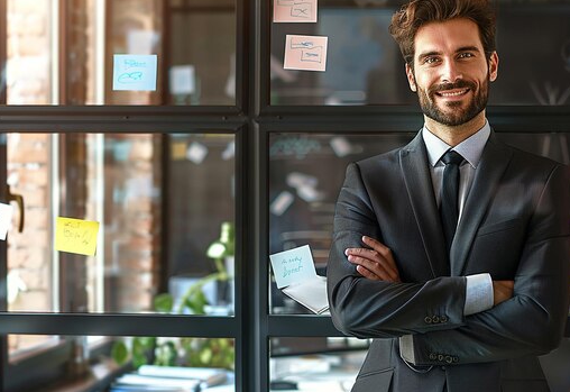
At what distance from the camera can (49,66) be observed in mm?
4664

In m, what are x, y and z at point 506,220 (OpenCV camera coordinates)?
(0.49, 0.05, 1.94)

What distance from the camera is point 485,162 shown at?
2019 millimetres

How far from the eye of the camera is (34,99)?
446cm

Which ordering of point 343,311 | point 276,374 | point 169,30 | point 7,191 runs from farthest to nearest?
point 169,30 > point 276,374 > point 7,191 > point 343,311

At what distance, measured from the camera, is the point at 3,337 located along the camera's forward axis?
3738 millimetres

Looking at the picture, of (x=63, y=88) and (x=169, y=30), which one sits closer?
(x=63, y=88)

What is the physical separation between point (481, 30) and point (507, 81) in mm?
968

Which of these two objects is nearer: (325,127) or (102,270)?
(325,127)

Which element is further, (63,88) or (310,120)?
(63,88)

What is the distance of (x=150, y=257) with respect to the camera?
18.4 feet

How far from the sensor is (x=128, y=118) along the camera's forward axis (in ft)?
8.64

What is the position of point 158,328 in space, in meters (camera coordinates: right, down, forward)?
(-0.37, 0.39, 2.61)

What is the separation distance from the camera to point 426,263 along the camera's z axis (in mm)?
1983

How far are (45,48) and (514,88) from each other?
2599 mm

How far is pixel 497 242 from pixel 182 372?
84.2 inches

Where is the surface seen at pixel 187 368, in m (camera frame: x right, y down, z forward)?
(-0.42, 0.74, 3.81)

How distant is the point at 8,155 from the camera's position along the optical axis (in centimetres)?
357

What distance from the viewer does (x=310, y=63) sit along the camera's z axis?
2.61m

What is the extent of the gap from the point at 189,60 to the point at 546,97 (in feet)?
10.6

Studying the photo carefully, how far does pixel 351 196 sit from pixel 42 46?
2.97 meters

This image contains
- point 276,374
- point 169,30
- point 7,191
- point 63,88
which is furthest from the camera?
point 169,30

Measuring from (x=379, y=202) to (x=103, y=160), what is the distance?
3681 mm
